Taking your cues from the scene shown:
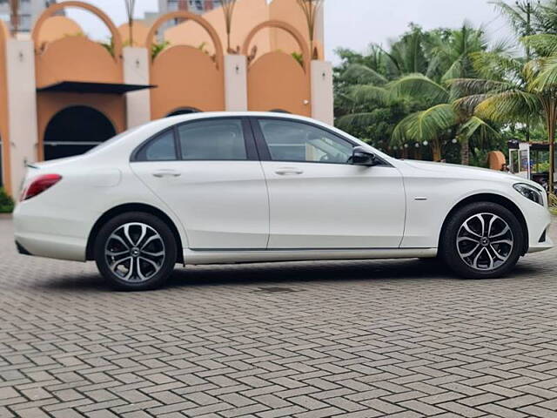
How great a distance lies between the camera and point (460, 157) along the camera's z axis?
1677 inches

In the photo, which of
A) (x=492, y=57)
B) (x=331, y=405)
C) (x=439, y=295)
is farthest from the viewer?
(x=492, y=57)

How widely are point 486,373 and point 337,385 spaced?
2.77 ft

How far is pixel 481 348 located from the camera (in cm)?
482

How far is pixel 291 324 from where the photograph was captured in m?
5.68

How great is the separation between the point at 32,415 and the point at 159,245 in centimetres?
365

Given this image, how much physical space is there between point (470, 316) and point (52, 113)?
21.6 meters

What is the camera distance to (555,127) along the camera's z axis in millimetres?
22984

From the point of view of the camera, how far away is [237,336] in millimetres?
5309

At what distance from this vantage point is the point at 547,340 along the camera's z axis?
16.5ft

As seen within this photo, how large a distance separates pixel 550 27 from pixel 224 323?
19769 mm

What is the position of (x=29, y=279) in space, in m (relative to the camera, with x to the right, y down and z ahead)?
(-2.75, 0.78, 8.64)

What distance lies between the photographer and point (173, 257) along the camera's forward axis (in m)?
7.32

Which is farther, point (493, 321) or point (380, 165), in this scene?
point (380, 165)

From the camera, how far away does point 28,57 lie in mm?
24469

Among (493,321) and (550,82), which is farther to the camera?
(550,82)

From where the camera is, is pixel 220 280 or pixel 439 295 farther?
pixel 220 280

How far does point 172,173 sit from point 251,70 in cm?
2160

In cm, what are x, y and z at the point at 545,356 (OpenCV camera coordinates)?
(157, 87, 460)

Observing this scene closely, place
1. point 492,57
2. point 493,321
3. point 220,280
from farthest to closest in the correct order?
point 492,57 > point 220,280 > point 493,321

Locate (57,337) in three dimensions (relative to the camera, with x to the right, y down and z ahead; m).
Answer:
(-1.53, 0.89, 5.44)

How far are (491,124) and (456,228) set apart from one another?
30581 millimetres

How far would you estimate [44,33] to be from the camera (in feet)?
113
